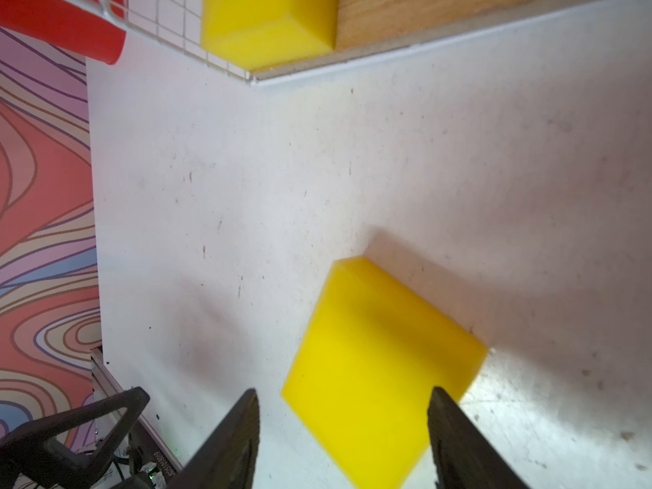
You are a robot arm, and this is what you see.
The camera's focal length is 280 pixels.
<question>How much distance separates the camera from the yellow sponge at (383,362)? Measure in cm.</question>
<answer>11.5</answer>
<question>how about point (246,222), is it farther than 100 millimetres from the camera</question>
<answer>Yes</answer>
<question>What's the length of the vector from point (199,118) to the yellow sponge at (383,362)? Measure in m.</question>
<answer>0.231</answer>
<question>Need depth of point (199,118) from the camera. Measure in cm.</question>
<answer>24.0</answer>
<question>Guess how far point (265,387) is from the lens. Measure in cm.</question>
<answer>21.1</answer>
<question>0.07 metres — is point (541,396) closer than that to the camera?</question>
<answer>No</answer>
